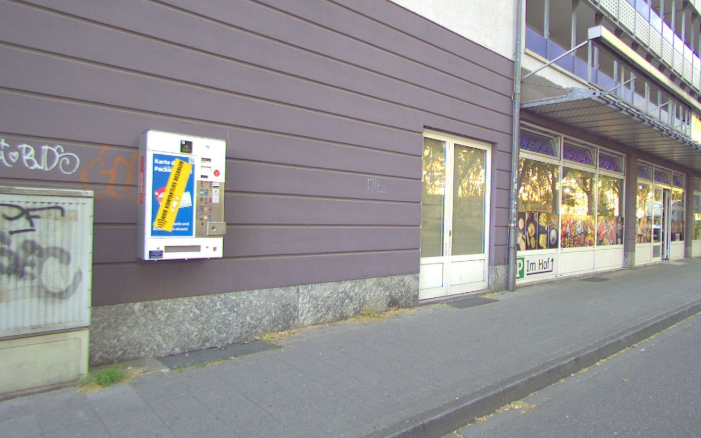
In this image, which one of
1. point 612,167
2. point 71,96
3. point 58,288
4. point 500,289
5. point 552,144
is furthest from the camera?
point 612,167

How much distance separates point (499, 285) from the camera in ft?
26.0

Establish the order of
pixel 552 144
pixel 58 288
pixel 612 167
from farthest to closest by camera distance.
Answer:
pixel 612 167, pixel 552 144, pixel 58 288

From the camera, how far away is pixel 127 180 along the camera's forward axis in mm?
3994

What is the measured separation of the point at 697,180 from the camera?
17.4m

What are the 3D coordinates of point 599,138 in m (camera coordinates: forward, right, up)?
(10.62, 5.78, 1.80)

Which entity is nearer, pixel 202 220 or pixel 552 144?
pixel 202 220

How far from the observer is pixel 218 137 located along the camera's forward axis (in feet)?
14.8

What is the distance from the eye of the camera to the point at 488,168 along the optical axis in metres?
7.75

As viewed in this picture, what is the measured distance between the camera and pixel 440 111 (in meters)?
6.77

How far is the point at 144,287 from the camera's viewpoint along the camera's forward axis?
4.08 meters

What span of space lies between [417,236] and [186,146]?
345cm

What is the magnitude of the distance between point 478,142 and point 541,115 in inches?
81.4

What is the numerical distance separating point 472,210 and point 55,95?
19.2ft

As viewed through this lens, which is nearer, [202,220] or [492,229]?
[202,220]

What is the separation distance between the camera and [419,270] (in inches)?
256

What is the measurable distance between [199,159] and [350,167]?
2.02 metres

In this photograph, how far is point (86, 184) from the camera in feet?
12.4

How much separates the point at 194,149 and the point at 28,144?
117 centimetres

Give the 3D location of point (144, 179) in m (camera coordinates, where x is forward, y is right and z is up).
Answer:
(3.99, -1.73, 0.32)

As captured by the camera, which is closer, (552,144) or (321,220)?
(321,220)

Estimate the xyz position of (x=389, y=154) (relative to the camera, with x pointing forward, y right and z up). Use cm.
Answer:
(606, 51, 80)

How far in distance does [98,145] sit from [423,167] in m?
4.24
